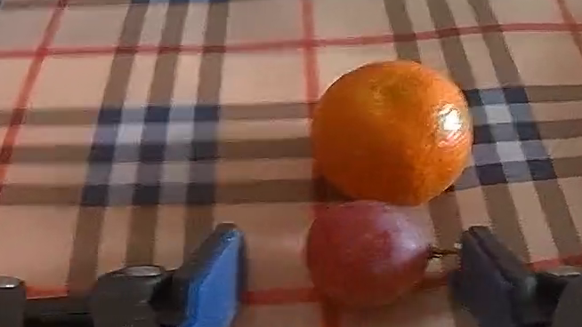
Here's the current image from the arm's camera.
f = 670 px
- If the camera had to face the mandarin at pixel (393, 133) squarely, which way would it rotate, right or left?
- right
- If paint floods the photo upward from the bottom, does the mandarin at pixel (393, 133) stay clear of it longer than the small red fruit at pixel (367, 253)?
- yes
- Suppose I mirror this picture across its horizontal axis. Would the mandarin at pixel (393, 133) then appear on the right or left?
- right
